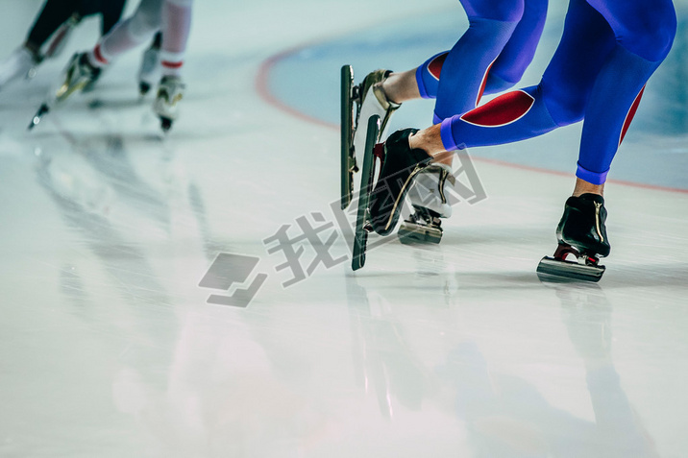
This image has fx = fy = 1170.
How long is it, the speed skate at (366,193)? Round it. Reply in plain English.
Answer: It comes to about 0.4 m.
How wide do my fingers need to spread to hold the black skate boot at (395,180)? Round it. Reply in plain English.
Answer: Roughly 0.1 m.
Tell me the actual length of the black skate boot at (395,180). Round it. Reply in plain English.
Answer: Around 0.3 m, longest side.
